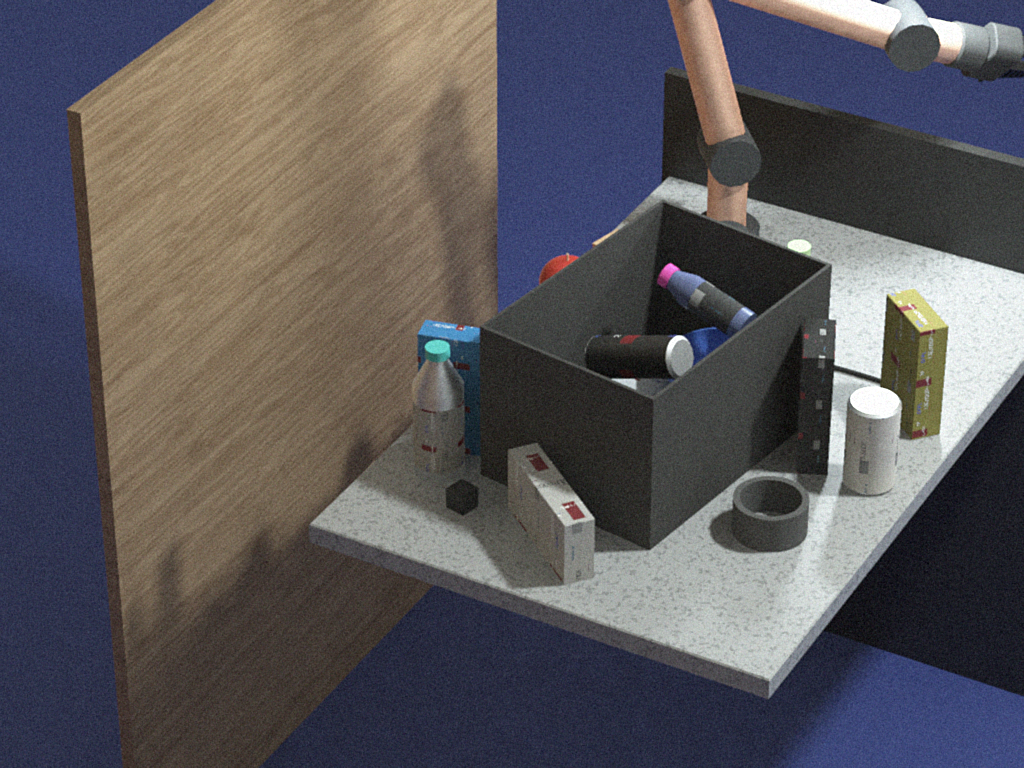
> Depth estimate for the block at column 462, row 497, please. I need it in cm.
Its depth is about 413 centimeters.
> What is the depth value of the point at column 726, row 35, in cm?
Somewhere near 670 centimeters.
> Which is nearest the camera out of the box at column 551, row 513 and the point at column 671, row 685?
It's the box at column 551, row 513.
> In this image, is the bottle at column 706, row 301 over 970 centimeters away from the camera? Write 1 for yes and 0 for no.
0
